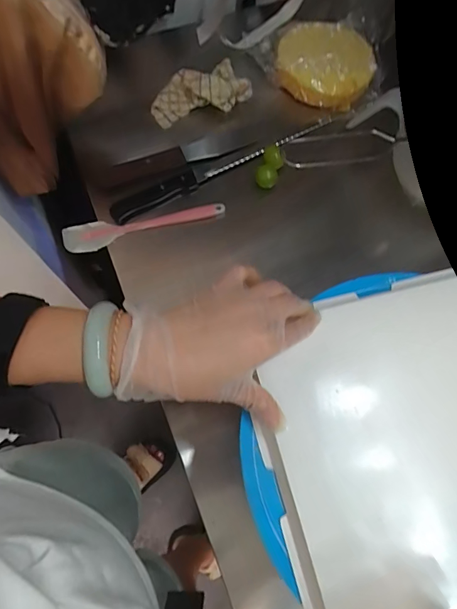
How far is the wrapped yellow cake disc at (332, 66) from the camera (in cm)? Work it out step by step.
Endpoints: (274, 66), (376, 66)
True size ~ 15.1 cm
Apparent size = 376 - 274 = 102 px
Focal length ~ 400 px
Distance from the camera = focal length * true size / apparent size = 400 * 15.1 / 102 = 59.2 cm
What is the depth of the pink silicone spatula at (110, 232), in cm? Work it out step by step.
Endpoints: (63, 243), (225, 209)
True size ~ 21.6 cm
Apparent size = sqrt((225 - 63)**2 + (243 - 209)**2) = 166 px
Distance from the camera = focal length * true size / apparent size = 400 * 21.6 / 166 = 52.0 cm
